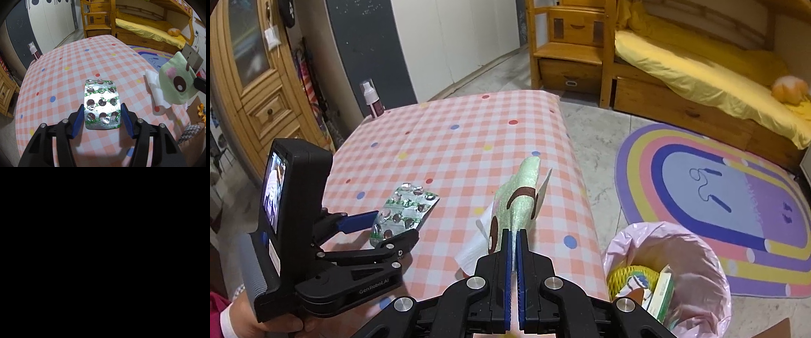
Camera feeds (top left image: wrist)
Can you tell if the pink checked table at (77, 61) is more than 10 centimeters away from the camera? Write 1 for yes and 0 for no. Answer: 1
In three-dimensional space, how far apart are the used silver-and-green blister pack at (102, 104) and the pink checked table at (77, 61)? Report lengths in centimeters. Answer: ~15 centimeters
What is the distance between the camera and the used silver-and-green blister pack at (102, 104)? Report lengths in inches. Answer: ~5 inches
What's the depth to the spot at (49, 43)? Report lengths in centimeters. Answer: ~98 centimeters
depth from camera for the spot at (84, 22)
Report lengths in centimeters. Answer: ~89 centimeters
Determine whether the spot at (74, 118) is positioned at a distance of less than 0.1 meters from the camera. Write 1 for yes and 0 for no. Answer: 1
